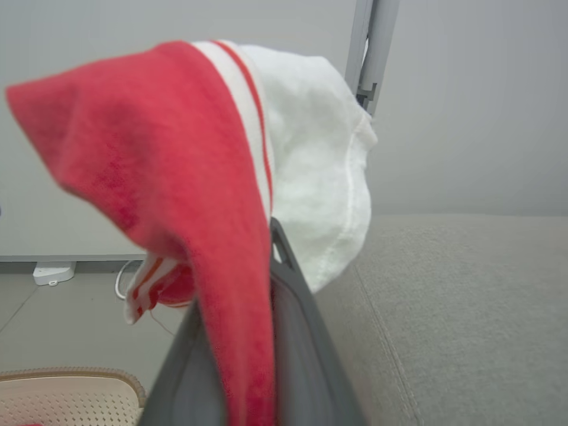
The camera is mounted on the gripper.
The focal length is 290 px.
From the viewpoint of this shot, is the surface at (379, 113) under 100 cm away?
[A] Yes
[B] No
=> A
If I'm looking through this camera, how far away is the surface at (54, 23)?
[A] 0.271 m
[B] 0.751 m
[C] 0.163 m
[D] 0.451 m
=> D
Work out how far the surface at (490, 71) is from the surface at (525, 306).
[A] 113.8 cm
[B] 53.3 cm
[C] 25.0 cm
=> B
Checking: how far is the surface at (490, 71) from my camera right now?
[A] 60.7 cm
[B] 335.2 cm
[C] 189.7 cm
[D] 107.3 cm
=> A
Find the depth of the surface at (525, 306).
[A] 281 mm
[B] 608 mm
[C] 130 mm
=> A
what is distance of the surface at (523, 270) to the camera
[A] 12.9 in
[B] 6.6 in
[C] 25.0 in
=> A
